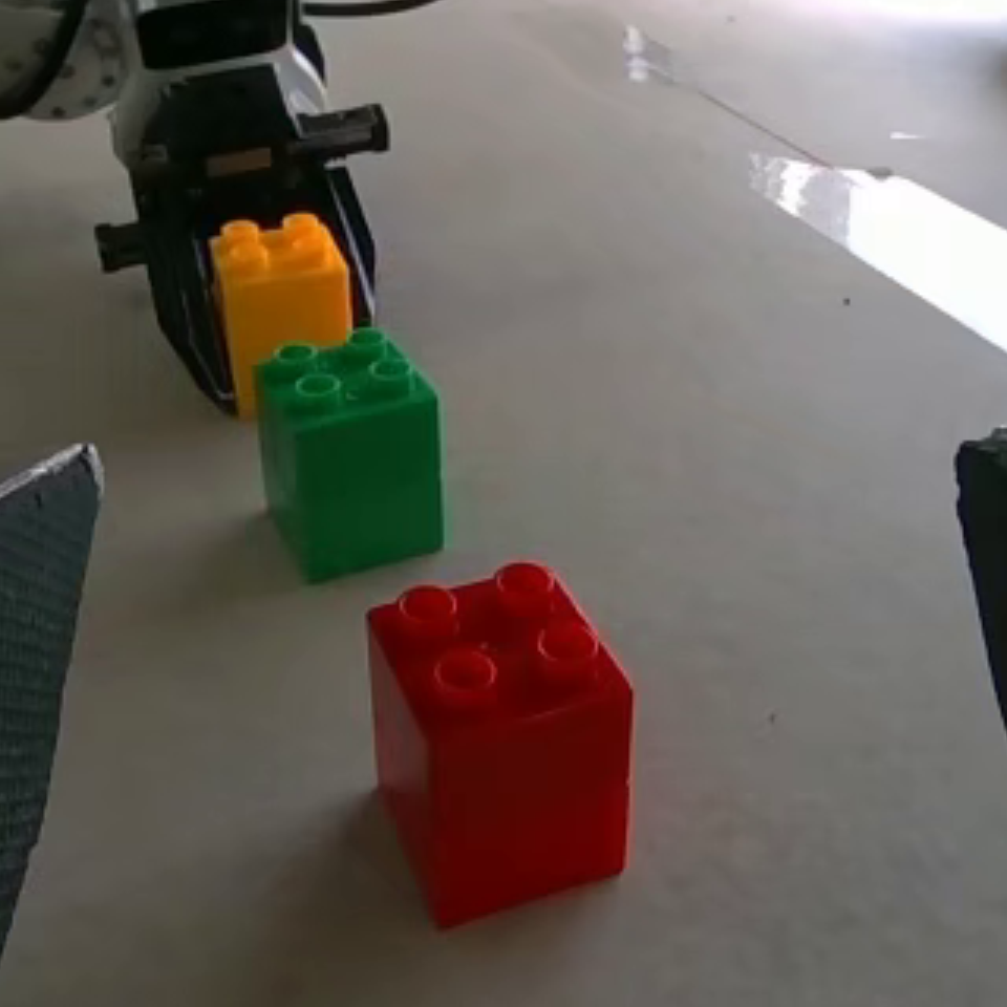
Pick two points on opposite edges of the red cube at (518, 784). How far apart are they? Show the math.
Physical size ≈ 4.7 cm
Edge pixels: (457, 587), (552, 894)
Size in the image = sqrt((552 - 457)^2 + (894 - 587)^2) = 321 px
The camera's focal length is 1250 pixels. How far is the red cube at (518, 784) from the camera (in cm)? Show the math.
Distance from the camera = focal length * physical size / size in the image = 1250 * 4.7 / 321 = 18.3 cm
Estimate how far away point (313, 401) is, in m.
0.24
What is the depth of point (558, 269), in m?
0.39
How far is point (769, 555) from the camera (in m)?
0.25
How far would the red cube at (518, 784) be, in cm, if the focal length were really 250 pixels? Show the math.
Distance from the camera = focal length * physical size / size in the image = 250 * 4.7 / 321 = 3.7 cm
